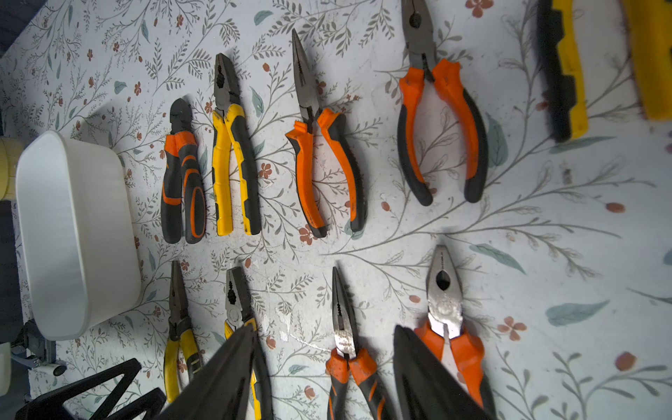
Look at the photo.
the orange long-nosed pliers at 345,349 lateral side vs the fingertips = right
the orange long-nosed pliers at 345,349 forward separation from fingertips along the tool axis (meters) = 0.064
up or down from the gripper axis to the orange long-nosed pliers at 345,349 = down
